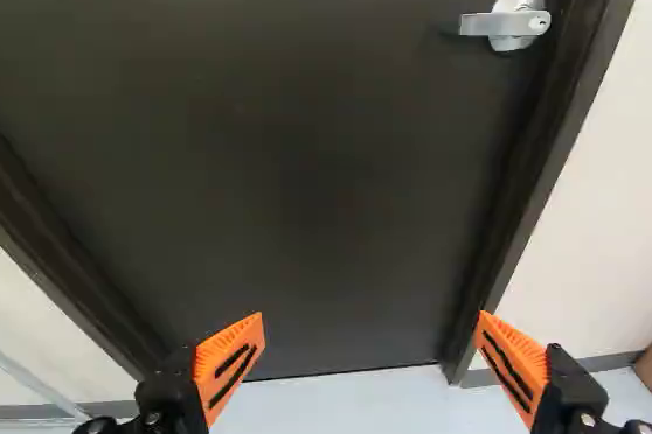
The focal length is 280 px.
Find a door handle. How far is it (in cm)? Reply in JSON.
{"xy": [517, 20], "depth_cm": 36.0}
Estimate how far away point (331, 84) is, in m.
0.45
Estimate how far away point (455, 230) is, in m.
0.67
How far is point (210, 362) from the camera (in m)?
0.13
